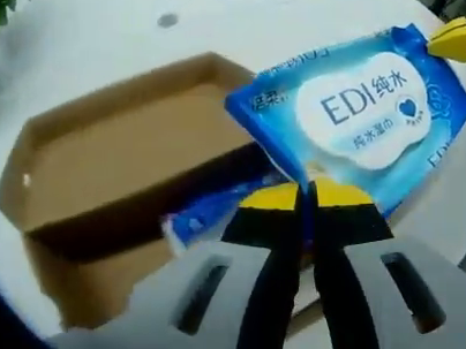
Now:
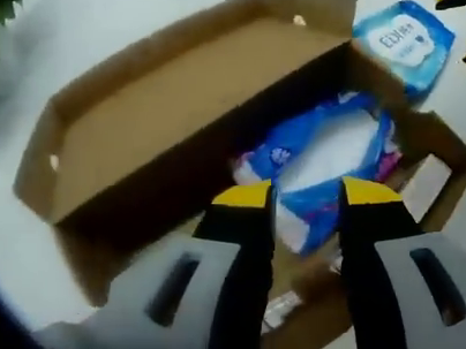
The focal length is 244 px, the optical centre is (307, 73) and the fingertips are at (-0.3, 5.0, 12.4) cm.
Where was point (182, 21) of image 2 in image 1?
[139, 76]
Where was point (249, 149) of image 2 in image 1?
[176, 211]
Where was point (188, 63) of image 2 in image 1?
[141, 118]
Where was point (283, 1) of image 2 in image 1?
[225, 74]
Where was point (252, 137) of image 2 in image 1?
[178, 202]
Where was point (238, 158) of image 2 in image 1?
[165, 215]
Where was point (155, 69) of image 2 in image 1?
[114, 116]
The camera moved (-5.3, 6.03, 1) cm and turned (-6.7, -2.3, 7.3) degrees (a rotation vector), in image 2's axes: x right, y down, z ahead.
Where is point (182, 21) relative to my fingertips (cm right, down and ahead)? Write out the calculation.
In image 1: (139, 76)
Lens distortion: too large to triangulate
Estimated depth ~ 24.8 cm
Right of the camera ~ -14.2 cm
Down from the camera ~ -5.9 cm
Offset = (right, down, depth) - fingertips = (-14.2, -5.9, 24.8) - (-0.3, 5.0, 12.4) = (-13.9, -10.9, 12.4) cm
Would the fingertips close on that exact spot? no
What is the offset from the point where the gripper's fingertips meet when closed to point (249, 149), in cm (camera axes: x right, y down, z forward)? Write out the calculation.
In image 1: (176, 211)
Lens distortion: too large to triangulate
Estimated depth ~ 18.6 cm
Right of the camera ~ -4.7 cm
Down from the camera ~ 6.1 cm
Offset = (right, down, depth) - fingertips = (-4.7, 6.1, 18.6) - (-0.3, 5.0, 12.4) = (-4.4, 1.1, 6.2) cm
Would the fingertips close on that exact spot? no
